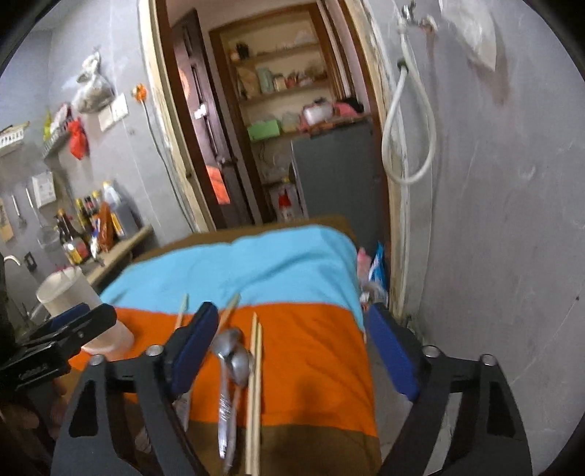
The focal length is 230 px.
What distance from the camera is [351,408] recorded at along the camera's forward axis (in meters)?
0.151

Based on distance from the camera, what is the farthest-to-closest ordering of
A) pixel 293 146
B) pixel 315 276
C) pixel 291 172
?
pixel 291 172, pixel 293 146, pixel 315 276

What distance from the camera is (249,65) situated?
1.461 metres

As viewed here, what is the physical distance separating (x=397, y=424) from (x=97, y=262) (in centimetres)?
125.7

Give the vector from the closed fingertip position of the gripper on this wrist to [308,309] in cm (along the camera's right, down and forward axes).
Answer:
(2.0, 4.0, 12.7)

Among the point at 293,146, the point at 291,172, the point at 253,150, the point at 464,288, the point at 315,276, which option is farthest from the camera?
the point at 253,150

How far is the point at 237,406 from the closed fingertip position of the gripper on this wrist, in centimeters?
12.3

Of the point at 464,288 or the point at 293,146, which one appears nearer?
the point at 464,288

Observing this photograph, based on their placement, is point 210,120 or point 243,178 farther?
point 243,178

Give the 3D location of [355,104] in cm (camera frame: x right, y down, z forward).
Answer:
(46.5, -99.0, 131.7)

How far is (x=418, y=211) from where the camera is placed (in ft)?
2.247

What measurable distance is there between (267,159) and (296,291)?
5.867ft

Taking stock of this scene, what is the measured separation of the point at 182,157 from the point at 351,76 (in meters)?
1.380

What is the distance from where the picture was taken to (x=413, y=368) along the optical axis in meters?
0.062

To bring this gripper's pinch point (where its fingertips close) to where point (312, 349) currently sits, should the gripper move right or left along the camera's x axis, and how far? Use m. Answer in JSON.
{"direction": "right", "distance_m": 0.021}

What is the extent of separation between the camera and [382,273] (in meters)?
1.056

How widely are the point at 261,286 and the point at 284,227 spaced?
131mm

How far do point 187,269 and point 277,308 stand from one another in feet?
0.652

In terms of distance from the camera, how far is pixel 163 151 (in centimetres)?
64.6

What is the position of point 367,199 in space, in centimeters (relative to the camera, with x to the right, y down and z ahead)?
(39.4, -23.0, 107.7)

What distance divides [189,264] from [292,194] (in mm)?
1449

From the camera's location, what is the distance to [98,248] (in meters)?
0.696

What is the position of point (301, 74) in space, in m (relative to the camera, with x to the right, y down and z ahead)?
(0.101, -1.431, 1.493)

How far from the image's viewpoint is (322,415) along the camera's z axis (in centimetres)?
14.4

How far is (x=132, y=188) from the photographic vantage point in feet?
2.343

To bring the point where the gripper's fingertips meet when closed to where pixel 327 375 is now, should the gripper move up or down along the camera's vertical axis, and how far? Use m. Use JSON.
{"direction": "down", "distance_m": 0.083}

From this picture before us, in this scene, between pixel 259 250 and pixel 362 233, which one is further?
pixel 362 233
